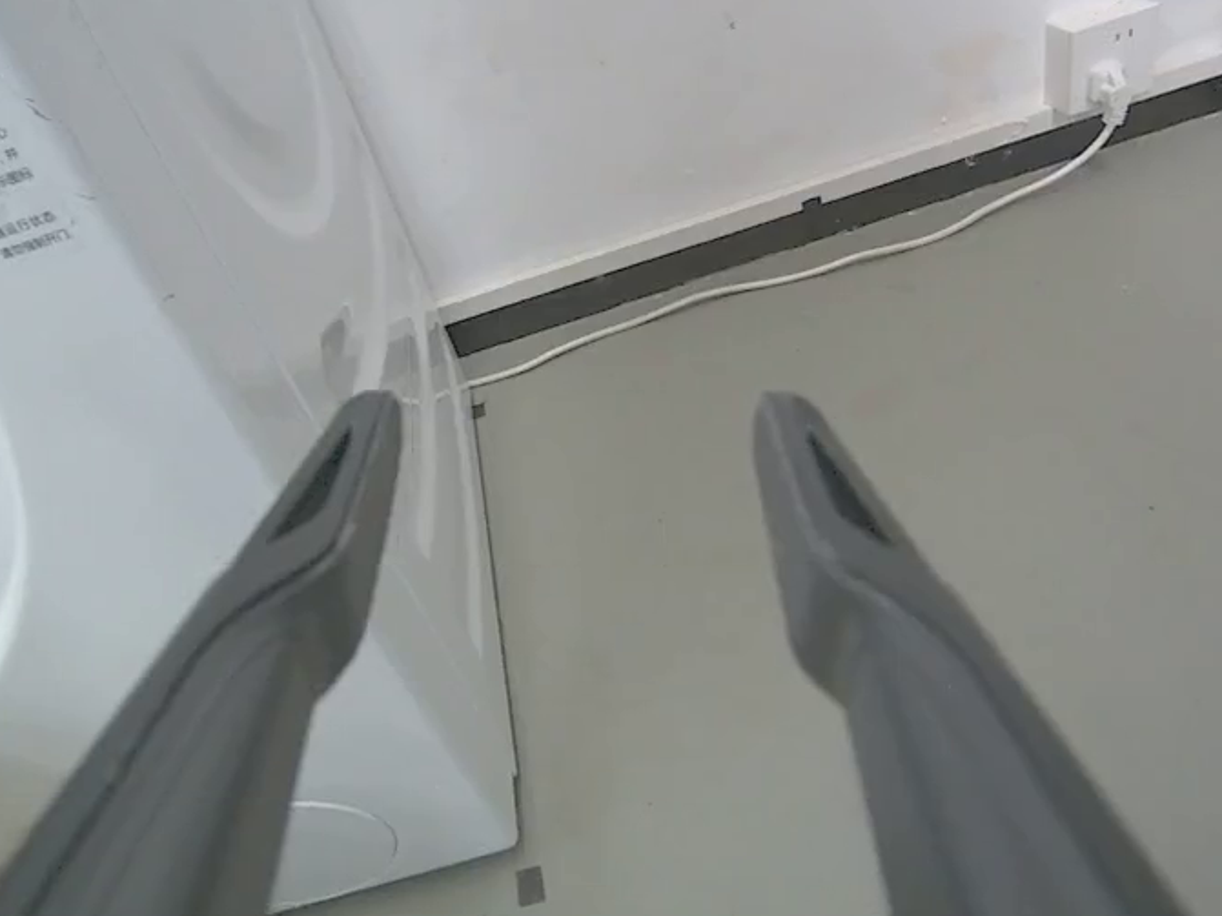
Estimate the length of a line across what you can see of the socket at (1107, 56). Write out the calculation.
Real size ≈ 10.5 cm
Edges: (1046, 56), (1155, 56)
Apparent size = 1155 - 1046 = 109 px
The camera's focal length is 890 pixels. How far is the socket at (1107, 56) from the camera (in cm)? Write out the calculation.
Distance from the camera = focal length × real size / apparent size = 890 × 10.5 / 109 = 85.7 cm
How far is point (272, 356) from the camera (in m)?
0.363
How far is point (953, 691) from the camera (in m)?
0.072
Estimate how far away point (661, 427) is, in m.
0.796
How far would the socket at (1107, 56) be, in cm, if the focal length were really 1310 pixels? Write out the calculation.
Distance from the camera = focal length × real size / apparent size = 1310 × 10.5 / 109 = 126.2 cm
